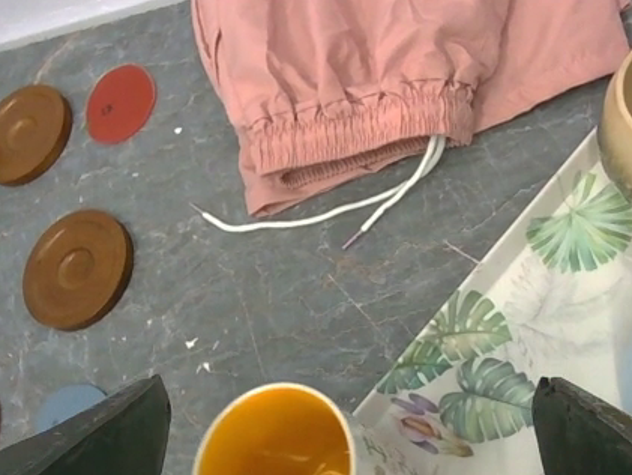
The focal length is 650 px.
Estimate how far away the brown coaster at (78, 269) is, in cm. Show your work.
Actual size ≈ 10.5 cm
Edge pixels: (51, 325), (106, 214)
Size in the image = √((106 − 51)² + (325 − 214)²) = 124 px
Distance from the camera = focal length × actual size / size in the image = 650 × 10.5 / 124 = 55.0 cm
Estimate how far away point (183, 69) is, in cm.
60.0
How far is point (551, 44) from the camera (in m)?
0.453
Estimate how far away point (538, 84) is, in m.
0.456
